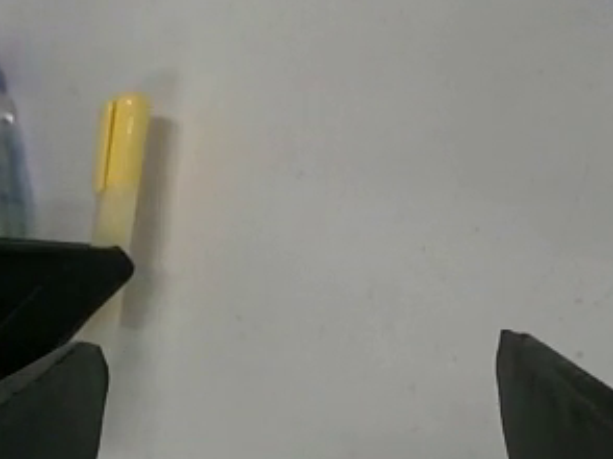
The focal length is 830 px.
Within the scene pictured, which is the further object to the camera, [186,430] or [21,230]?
[21,230]

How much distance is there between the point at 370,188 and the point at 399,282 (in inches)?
1.52

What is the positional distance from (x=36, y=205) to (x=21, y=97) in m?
0.06

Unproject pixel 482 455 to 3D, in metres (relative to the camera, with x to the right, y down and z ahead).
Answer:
(0.062, 0.079, 0.285)

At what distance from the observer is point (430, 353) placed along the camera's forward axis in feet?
0.98

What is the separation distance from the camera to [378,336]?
0.31m

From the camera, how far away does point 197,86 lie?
1.236 feet

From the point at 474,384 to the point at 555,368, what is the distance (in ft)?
0.57

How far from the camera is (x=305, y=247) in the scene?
0.34 m

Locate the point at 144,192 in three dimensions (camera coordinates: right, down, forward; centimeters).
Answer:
(-7.6, -1.7, 39.2)

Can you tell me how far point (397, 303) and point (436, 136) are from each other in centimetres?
6.4

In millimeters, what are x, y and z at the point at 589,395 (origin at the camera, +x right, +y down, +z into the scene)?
(38, 22, 109)

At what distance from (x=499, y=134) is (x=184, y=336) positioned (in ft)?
0.55

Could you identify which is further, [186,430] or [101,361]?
[186,430]

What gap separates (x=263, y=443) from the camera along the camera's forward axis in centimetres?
34.1

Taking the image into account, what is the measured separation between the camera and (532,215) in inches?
11.06

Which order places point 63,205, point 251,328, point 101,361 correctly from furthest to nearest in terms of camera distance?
1. point 63,205
2. point 251,328
3. point 101,361

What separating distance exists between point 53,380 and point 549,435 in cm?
7.4

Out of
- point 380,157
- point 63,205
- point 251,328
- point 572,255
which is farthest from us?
point 63,205

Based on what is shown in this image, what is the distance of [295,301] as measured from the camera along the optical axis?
0.34 metres

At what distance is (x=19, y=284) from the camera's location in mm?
321

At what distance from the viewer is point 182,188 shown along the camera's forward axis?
1.240 feet
